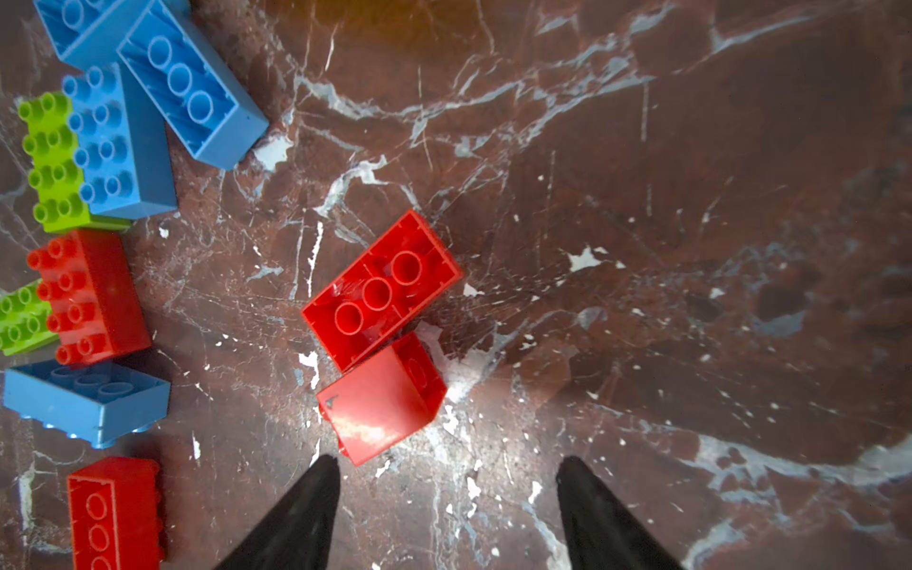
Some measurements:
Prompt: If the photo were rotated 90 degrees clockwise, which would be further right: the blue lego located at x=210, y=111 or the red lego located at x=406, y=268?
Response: the blue lego

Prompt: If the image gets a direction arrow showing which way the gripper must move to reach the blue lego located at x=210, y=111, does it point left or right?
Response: left

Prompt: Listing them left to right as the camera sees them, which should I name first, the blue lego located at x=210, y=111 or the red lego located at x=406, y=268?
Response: the blue lego

